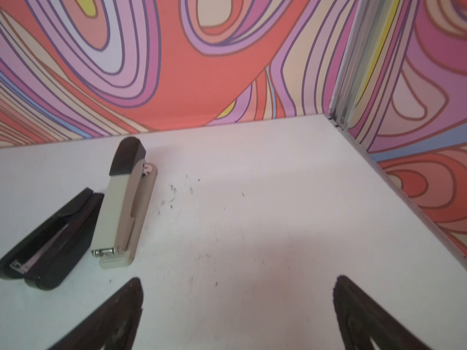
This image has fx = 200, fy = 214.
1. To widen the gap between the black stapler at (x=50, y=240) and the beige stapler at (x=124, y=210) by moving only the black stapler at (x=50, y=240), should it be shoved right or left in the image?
left
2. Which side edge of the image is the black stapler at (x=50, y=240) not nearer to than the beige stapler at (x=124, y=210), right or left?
right
